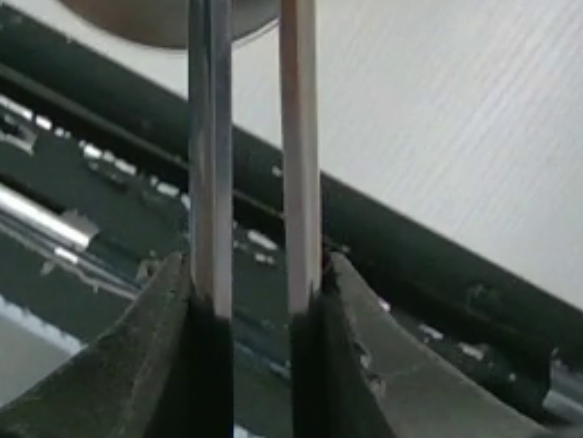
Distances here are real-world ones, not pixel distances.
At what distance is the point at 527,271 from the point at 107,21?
0.191m

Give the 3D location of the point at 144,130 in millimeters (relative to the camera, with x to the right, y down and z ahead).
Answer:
(-64, -39, 384)

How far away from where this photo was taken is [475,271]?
1.235ft

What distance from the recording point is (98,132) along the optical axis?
15.31 inches

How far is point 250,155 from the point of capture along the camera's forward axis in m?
0.374

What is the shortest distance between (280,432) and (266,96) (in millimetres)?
180

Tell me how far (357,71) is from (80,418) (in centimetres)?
26.5

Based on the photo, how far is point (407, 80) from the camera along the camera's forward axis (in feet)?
1.073

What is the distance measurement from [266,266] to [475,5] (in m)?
0.151

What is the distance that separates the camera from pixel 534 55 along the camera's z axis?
1.009 feet

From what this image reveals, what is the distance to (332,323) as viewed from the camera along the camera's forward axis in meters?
0.110

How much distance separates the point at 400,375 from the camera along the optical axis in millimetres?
93

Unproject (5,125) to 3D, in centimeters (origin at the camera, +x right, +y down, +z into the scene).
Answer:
(-12.9, -4.2, 39.3)

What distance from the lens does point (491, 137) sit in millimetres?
330

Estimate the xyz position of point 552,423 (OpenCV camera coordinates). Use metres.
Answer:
(0.112, 0.087, 0.390)

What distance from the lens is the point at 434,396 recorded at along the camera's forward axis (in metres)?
0.087
